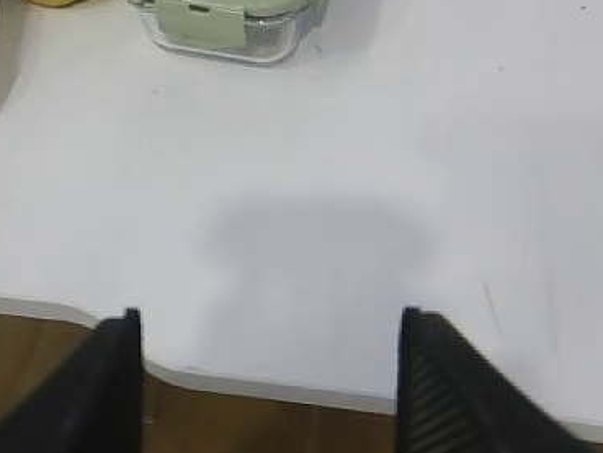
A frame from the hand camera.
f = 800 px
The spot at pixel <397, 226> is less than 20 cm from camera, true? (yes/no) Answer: No.
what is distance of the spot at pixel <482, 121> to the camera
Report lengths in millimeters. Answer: 415 mm.
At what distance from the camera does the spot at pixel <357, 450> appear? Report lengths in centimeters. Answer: 118.2 cm.
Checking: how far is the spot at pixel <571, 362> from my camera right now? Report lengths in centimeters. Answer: 34.4 cm.
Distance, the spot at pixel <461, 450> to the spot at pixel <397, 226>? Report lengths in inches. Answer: 11.5 in.
